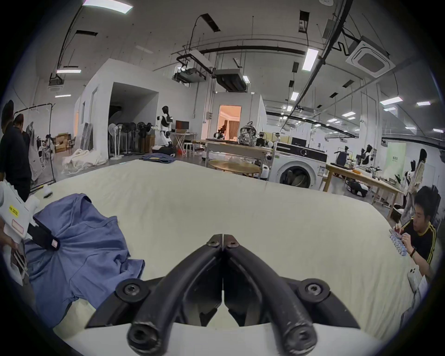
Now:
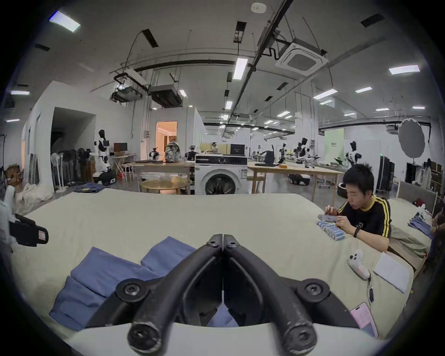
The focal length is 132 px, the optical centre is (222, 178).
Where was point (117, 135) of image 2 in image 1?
[179, 114]
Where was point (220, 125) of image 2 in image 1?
[281, 116]
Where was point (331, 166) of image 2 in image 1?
[390, 183]
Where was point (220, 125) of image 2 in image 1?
[282, 116]
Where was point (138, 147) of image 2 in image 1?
[200, 127]
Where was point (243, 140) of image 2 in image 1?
[303, 135]
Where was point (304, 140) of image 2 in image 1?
[369, 147]
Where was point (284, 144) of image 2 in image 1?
[347, 148]
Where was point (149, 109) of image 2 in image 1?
[213, 91]
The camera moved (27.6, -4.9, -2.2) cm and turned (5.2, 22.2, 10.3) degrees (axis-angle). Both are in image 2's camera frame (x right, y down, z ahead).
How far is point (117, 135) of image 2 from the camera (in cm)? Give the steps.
In image 1: (179, 114)
Lens distortion: too large to triangulate
Estimated depth ~ 431.6 cm
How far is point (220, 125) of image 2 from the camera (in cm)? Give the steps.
In image 1: (282, 116)
Lens distortion: too large to triangulate
Estimated depth ~ 838.1 cm
